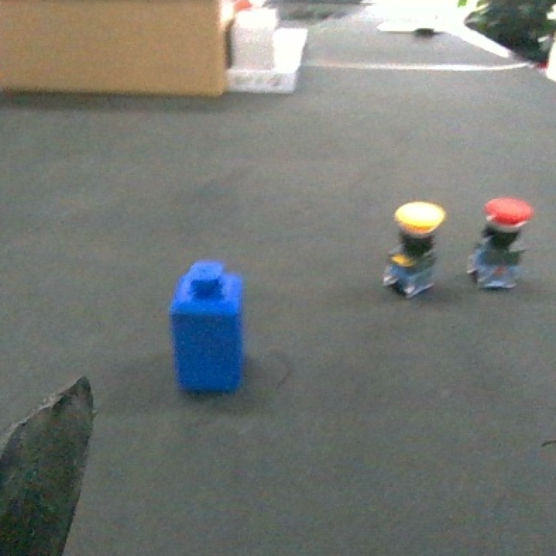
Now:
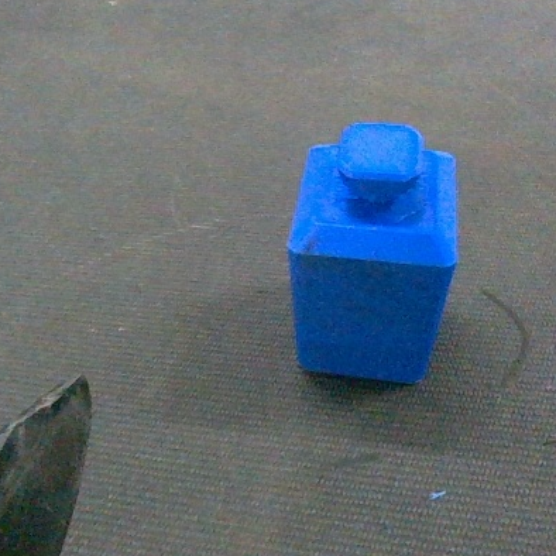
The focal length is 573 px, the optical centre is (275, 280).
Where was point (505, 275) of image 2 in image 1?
[282, 345]
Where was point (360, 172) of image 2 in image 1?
[196, 281]
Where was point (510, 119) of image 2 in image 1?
[294, 275]
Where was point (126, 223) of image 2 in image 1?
[80, 330]
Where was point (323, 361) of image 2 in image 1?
[188, 378]
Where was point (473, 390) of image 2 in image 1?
[262, 391]
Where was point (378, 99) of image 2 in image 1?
[224, 267]
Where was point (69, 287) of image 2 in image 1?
[49, 360]
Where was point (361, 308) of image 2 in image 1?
[202, 341]
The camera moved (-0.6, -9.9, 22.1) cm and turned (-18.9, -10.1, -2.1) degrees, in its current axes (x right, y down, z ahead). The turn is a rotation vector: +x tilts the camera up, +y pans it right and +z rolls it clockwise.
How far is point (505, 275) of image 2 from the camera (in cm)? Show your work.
Same point in image 1: (282, 345)
Lens distortion: small
Corrected for the turn = (282, 345) rotated by (18.9, 10.1, 2.1) degrees = (387, 155)
Parallax in y = 155 - 275 = -120 px
Pixels from centre = 155 - 280 = -125 px
Depth = (focal length × move down - pixels from centre × move ahead) / parallax = (573 × (-9.9) - (-125) × 22.1) / (-120) = (-5672.7 - (-2762.5)) / (-120) = -2910.2 / (-120) = 24.3 cm
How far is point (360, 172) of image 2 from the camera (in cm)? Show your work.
Same point in image 1: (196, 281)
Lens distortion: small
Corrected for the turn = (196, 281) rotated by (18.9, 10.1, 2.1) degrees = (300, 84)
Parallax in y = 84 - 172 = -88 px
Pixels from centre = 84 - 280 = -196 px
Depth = (focal length × move down - pixels from centre × move ahead) / parallax = (573 × (-9.9) - (-196) × 22.1) / (-88) = (-5672.7 - (-4331.6)) / (-88) = -1341.1 / (-88) = 15.2 cm
